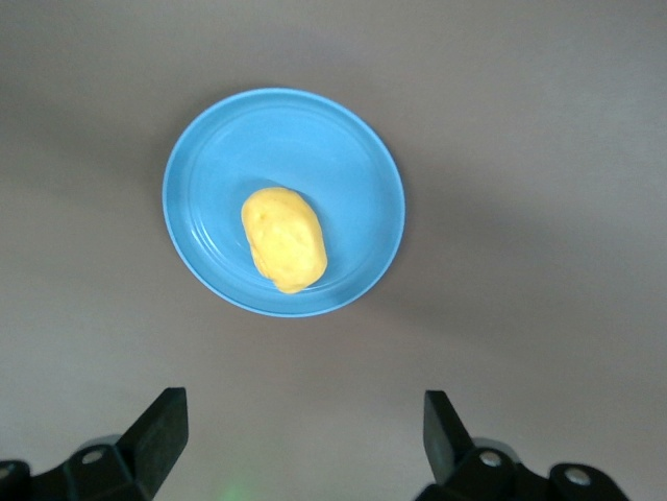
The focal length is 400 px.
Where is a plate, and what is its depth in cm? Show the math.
Pixel: (290, 138)
Edges: (163, 203), (403, 203)
Apparent size = 403 − 163 = 240 px
True size ≈ 19.6 cm
Distance from the camera = focal length × true size ÷ apparent size = 400 × 19.6 ÷ 240 = 32.7 cm
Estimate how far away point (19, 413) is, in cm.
46.4
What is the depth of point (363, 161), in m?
0.322
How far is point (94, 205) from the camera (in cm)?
35.3
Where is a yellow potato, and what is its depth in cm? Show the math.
Pixel: (283, 232)
Edges: (270, 188), (300, 289)
Apparent size = √((300 − 270)² + (289 − 188)²) = 105 px
True size ≈ 8.4 cm
Distance from the camera = focal length × true size ÷ apparent size = 400 × 8.4 ÷ 105 = 32.0 cm
